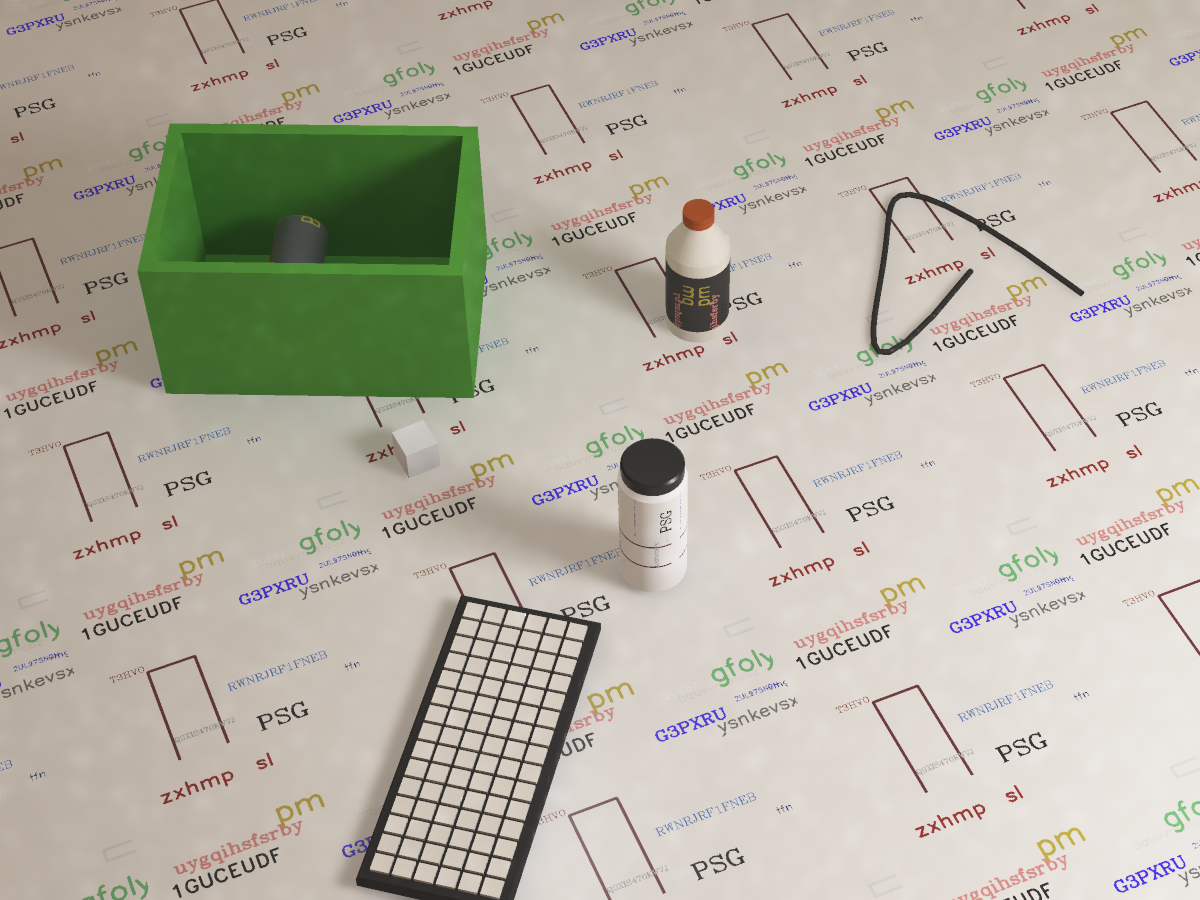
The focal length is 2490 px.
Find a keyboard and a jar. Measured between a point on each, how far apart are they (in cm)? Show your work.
Keyboard: pixel (480, 754), depth ≈ 212.3 cm
Jar: pixel (653, 515), depth ≈ 215.9 cm
Gap in the image plane ≈ 25.1 cm
Depth gap = 215.9 − 212.3 = 3.6 cm
Total distance = √(gap in the image plane² + depth gap²) = √(25.1² + 3.6²) = 25.4 cm
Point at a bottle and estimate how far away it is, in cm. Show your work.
Pixel: (697, 275)
Edges: (666, 271), (729, 271)
Span in the image = 729 − 666 = 63 px
True span ≈ 6.0 cm
Distance from the camera = focal length × true span / span in the image = 2490 × 6.0 / 63 = 237.1 cm
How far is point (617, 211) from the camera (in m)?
2.567
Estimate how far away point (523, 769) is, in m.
2.112
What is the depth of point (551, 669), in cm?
218.0
